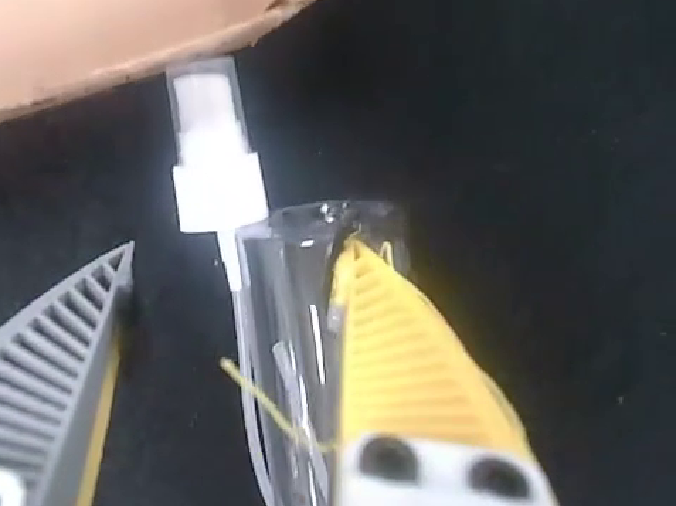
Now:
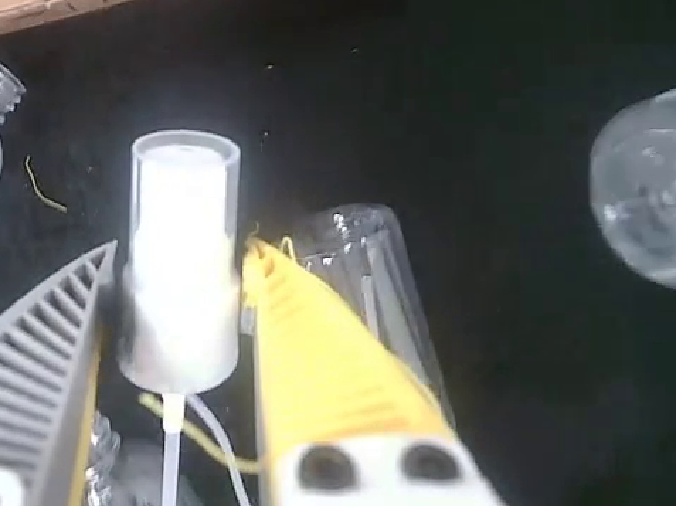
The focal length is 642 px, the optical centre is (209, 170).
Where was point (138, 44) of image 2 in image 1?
[48, 161]
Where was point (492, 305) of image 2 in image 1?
hidden
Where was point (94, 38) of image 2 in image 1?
out of view
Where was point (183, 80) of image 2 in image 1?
[107, 200]
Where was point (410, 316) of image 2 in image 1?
hidden
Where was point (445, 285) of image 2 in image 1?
hidden
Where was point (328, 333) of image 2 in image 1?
on the gripper
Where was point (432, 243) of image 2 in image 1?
hidden
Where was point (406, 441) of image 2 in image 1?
on the gripper
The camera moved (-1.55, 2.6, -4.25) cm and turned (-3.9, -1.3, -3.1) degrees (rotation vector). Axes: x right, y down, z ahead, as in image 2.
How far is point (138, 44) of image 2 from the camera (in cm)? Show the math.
In image 1: (48, 161)
Lens distortion: small
With the camera's turn undone = (48, 161) rotated by (3.9, 1.3, 3.1) degrees = (65, 109)
Parallax in x = 65 − 138 = -73 px
Pixels from centre = 65 − 209 = -144 px
Depth = (focal length × move right − pixels from centre × move ahead) ÷ parallax = (642 × (-1.55) − (-144) × (-4.25)) ÷ (-73) = (-995.1 − 612) ÷ (-73) = -1607.1 ÷ (-73) = 22.0 cm
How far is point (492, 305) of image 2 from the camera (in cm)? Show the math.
In image 1: hidden, so can't triangulate
Estimated depth ≈ 23.8 cm
